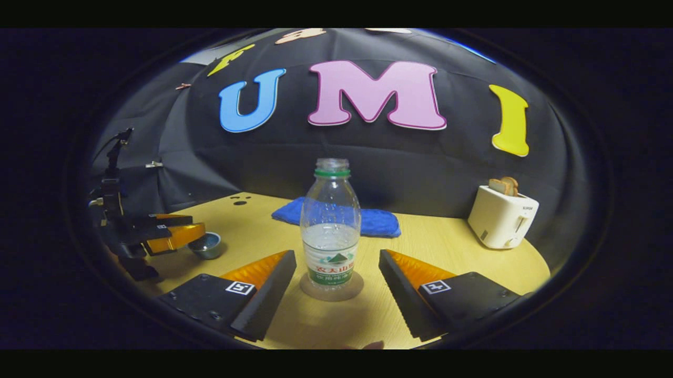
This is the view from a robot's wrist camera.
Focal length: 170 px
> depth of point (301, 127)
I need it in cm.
~53.3 centimetres
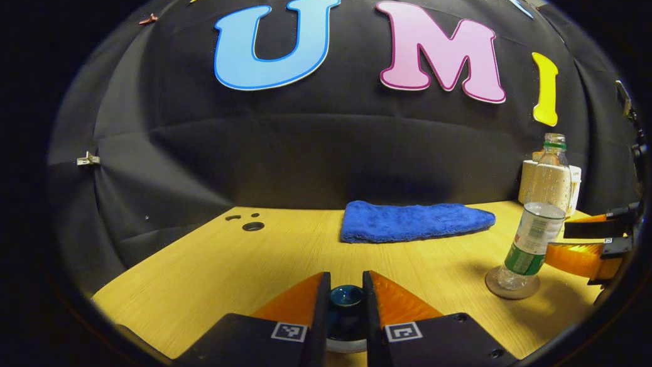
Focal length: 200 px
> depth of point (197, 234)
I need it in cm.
~38.6 centimetres
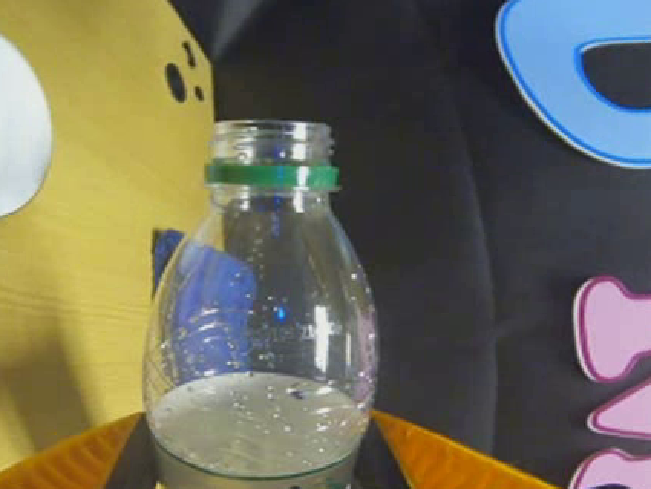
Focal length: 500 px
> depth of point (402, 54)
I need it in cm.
~58.5 centimetres
